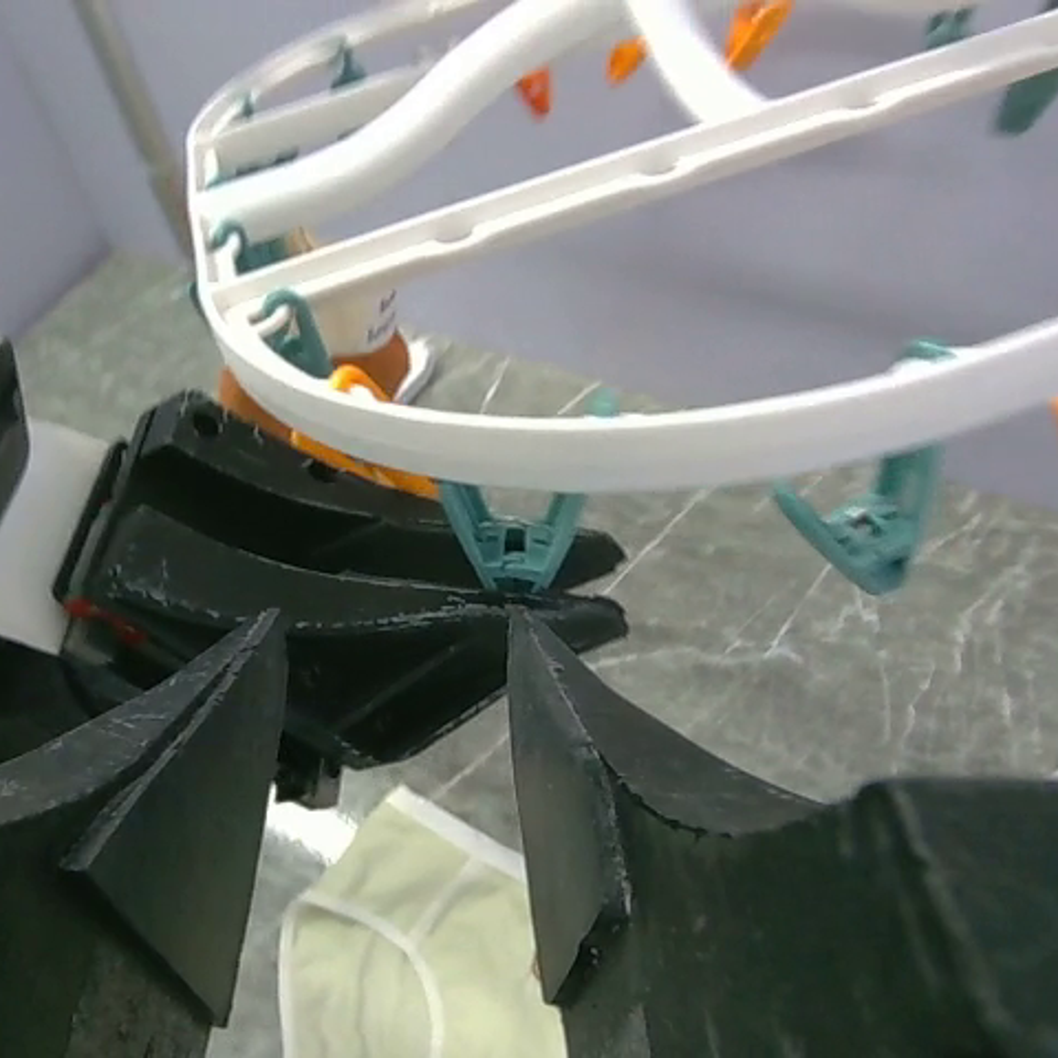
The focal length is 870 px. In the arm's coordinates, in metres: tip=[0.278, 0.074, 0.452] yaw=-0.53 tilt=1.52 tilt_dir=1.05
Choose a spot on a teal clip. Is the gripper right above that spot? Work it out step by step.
Teal clip: pixel (871, 538)
Going straight down, the gripper lands at: (555, 1007)
Gap right in the image ~ 0.099 m
Gap up in the image ~ 0.039 m
Image right, in the arm's axes = (cos(yaw), sin(yaw)) = (cos(-0.53), sin(-0.53)) = (0.863, -0.506)
Image up, in the arm's axes = (-sin(yaw), cos(yaw)) = (0.506, 0.863)
Move = gap right * image right + gap up * image up = 0.099 * (0.863, -0.506) + 0.039 * (0.506, 0.863) = (0.105, -0.016) m
New position = tip + move = (0.278, 0.074) + (0.105, -0.016) = (0.383, 0.058) m
Length of the move = sqrt(0.105**2 + (-0.016)**2) = 0.106 m
Lined up (within 0.02 m)? 0.106 >= 0.02, so no
